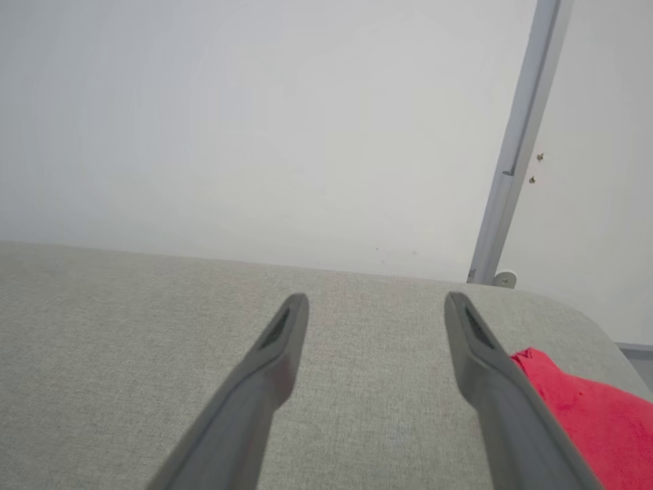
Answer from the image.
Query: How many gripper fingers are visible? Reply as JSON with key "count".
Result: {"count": 2}
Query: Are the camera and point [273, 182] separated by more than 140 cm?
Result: Nope
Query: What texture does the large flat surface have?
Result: It has a fine, woven, fabric-like texture with light speckles.
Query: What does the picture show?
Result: Two grey gripper fingers reach over a grey fabric-like surface with a red cloth at the right, in front of a white wall with a grey vertical strip.
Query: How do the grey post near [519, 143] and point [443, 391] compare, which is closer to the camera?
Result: Point [443, 391]
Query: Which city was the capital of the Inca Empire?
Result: Cusco
